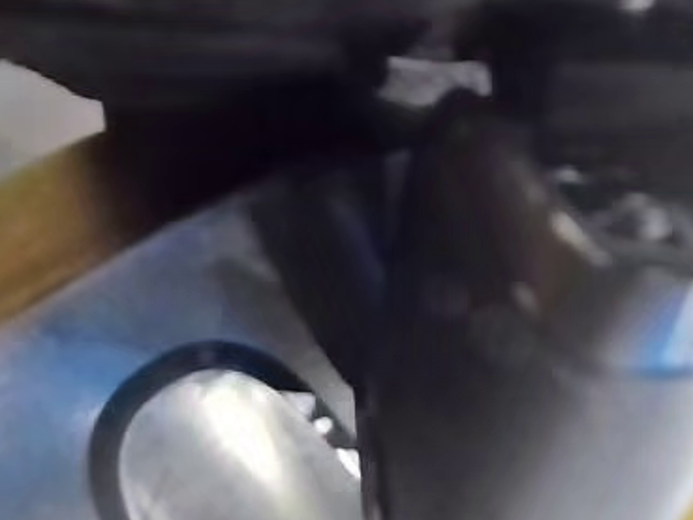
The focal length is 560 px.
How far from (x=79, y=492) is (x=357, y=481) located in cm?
4.2

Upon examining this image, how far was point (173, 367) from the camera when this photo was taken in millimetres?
77

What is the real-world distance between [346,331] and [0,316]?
4.3 centimetres

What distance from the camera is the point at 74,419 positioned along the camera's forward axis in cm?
7.4

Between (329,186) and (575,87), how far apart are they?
0.028 meters

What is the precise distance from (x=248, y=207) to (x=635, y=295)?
40 mm

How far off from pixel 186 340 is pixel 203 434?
17 mm

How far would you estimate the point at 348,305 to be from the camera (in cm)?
7.6

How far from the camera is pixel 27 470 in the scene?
7.4 cm

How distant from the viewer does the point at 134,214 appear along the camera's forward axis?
2.56 inches

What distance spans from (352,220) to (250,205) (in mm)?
13

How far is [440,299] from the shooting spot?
0.058 meters

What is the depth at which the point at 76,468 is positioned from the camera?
7.8 cm

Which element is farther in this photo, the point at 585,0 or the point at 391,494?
the point at 391,494

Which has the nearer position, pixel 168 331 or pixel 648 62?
pixel 648 62

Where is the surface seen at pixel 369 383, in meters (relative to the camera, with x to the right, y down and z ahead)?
(0.003, 0.016, 0.073)

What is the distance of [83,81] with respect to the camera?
59mm

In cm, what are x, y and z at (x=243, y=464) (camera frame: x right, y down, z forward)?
(-1.6, 3.1, 8.7)

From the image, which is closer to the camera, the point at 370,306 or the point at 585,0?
the point at 585,0

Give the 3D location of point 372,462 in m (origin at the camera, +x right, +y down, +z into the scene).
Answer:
(0.003, 0.026, 0.074)

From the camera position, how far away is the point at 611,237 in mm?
48
